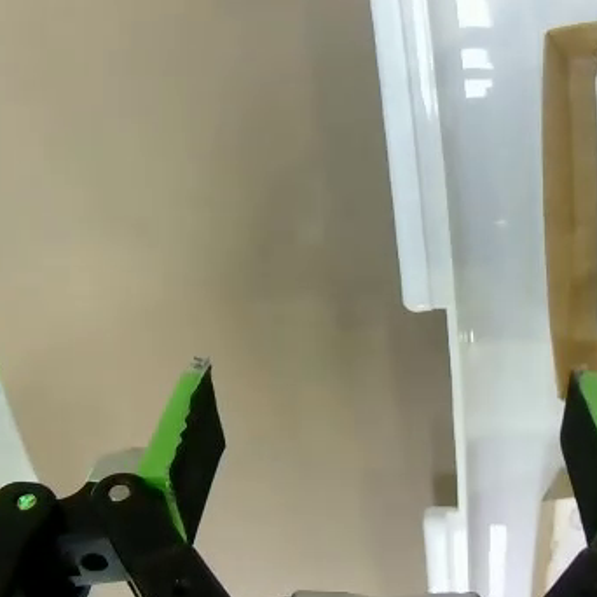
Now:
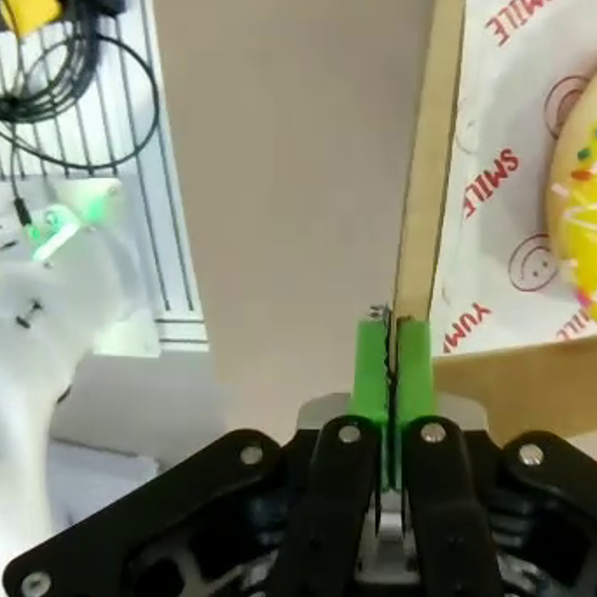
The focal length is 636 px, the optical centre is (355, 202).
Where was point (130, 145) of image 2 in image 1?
hidden
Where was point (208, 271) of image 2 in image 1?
[47, 475]
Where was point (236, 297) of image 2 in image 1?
hidden
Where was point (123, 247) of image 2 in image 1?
hidden
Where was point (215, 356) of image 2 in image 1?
hidden
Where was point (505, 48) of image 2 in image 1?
moved
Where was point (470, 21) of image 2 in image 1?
moved
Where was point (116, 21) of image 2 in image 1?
out of view
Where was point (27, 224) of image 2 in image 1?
out of view
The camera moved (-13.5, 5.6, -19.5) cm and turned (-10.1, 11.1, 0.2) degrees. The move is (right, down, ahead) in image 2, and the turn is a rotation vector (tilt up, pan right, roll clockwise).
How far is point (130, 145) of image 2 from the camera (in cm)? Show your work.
Same point in image 1: hidden, so can't triangulate
Depth by eye ≈ 63.4 cm
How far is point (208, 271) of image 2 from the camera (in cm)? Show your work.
Same point in image 1: (47, 475)
Lens distortion: too large to triangulate
Depth by eye ≈ 51.9 cm
